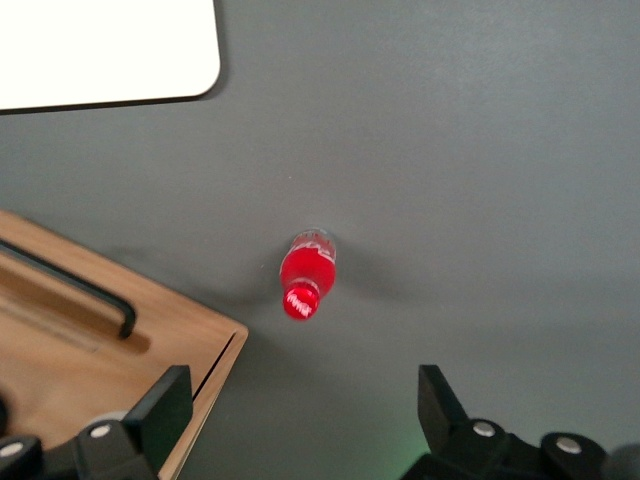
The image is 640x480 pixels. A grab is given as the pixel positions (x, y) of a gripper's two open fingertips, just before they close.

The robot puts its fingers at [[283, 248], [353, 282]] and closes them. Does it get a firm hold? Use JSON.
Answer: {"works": false, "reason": "misses"}

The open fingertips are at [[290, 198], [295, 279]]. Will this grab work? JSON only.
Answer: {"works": false, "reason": "finger_hits_object"}

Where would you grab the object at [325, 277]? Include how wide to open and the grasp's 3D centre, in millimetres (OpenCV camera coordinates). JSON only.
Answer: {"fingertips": [[271, 268], [337, 306]], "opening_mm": 67, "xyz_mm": [-17, 41, 336]}

